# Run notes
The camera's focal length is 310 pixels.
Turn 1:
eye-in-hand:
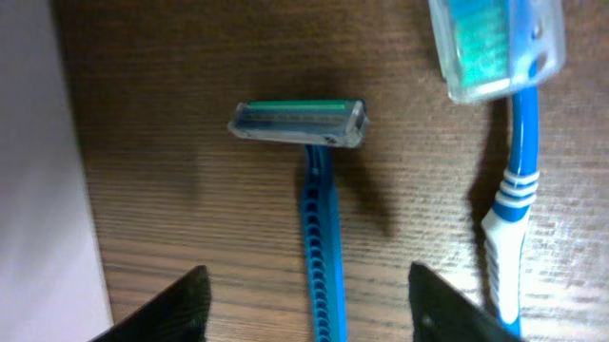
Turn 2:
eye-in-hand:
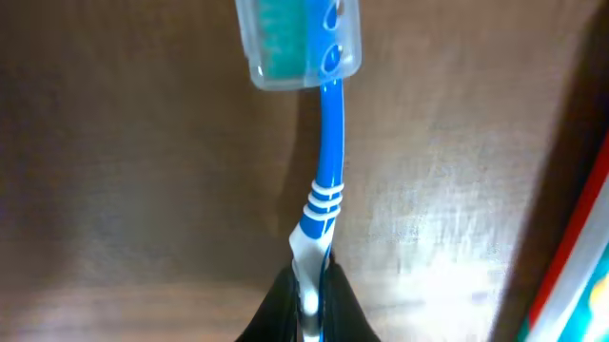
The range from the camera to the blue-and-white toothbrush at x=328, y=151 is 0.08m.
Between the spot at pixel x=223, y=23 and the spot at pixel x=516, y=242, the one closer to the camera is the spot at pixel x=223, y=23.
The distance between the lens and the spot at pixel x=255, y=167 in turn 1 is 0.11m.
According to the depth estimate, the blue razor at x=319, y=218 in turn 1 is 0.11m from the camera.
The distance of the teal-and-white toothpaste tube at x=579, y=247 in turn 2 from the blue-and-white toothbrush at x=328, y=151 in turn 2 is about 0.07m.
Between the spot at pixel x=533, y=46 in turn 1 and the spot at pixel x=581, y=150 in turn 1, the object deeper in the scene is the spot at pixel x=581, y=150 in turn 1.
